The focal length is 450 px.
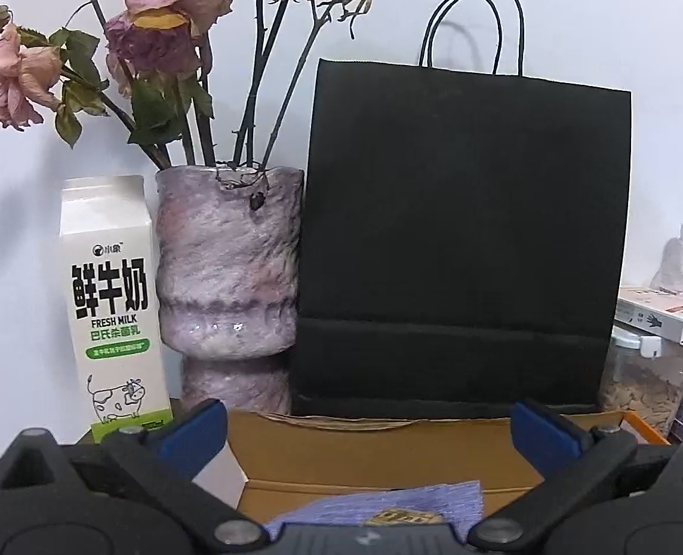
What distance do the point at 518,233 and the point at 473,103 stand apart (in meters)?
0.104

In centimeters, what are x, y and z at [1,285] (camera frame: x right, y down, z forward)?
(-47.2, 0.7, 48.4)

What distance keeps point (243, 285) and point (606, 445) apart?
28.1 cm

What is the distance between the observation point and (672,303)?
33.4 cm

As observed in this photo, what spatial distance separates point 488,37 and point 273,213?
11.22 inches

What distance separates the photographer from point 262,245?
330 mm

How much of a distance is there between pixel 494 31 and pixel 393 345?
329 mm

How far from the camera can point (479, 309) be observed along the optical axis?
12.98 inches

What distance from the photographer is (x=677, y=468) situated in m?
0.063

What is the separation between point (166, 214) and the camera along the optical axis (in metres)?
0.325

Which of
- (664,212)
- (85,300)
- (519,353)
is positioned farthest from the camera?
(664,212)

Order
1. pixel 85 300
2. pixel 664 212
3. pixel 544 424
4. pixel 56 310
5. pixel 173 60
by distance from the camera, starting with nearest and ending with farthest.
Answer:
pixel 544 424, pixel 173 60, pixel 85 300, pixel 664 212, pixel 56 310

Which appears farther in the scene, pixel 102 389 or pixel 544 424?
pixel 102 389

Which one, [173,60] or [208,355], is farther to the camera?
[208,355]

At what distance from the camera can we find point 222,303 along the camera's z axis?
1.065 ft

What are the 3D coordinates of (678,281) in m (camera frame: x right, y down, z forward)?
(0.380, 0.001, 0.400)

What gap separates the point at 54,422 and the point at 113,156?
1.245ft

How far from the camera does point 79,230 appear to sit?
0.922ft

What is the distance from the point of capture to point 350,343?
0.344m

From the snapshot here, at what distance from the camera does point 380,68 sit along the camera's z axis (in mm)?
313

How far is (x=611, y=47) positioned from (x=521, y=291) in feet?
1.023

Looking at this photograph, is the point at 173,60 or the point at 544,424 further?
the point at 173,60

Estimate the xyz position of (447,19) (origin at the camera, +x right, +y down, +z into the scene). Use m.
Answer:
(0.103, -0.263, 0.389)
